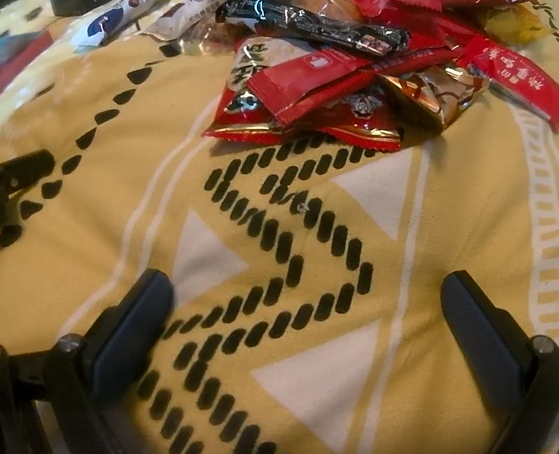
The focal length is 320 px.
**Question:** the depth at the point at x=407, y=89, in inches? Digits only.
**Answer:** 4.5

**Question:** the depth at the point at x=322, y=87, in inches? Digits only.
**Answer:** 4.8

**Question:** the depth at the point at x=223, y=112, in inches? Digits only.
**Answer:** 5.2

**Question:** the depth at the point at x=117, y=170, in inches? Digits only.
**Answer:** 5.3

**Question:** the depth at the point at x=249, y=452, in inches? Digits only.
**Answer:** 2.8

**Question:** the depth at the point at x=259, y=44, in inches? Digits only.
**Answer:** 6.1

